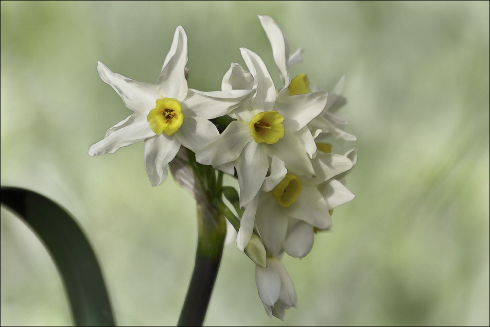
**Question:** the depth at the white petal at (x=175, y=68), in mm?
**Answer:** 113 millimeters

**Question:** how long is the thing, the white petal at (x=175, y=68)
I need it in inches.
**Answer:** 0.7 inches

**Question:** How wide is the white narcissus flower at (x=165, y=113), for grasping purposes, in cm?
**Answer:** 4.3 centimeters

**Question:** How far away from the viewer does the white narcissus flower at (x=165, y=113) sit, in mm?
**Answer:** 113 millimeters

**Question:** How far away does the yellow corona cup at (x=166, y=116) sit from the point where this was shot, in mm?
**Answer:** 113 millimeters

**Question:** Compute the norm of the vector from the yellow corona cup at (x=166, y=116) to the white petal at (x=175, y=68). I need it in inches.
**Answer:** 0.5 inches

